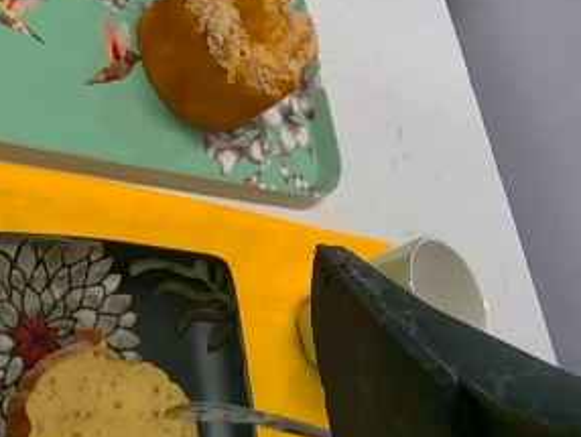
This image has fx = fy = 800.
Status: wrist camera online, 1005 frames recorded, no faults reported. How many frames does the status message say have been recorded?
The status message says 1005 frames have been recorded.
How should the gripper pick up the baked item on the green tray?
Hold it gently by its sides so that it isn't squashed and the topping stays on.
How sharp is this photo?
The photo is a little soft and lacks fine detail, but the main objects are still easy to make out.
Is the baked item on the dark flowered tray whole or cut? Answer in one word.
Cut
Depth estimate for pixel (x=468, y=179), please. Use cm.
It's about 86.1 cm away.
